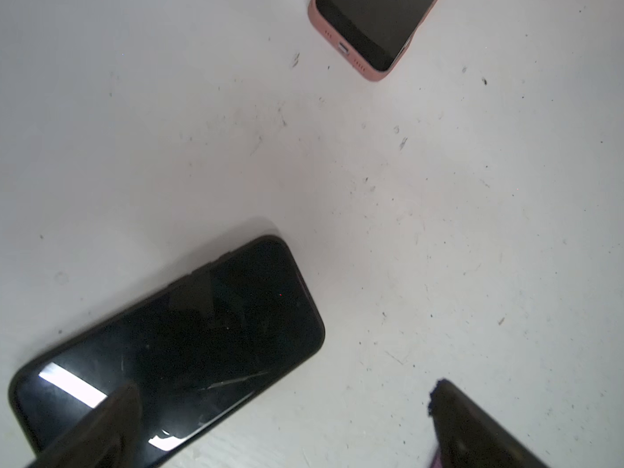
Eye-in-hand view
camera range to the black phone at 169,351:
6 in
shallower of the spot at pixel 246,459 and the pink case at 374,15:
the spot at pixel 246,459
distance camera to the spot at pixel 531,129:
12 in
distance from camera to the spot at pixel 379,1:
9 in
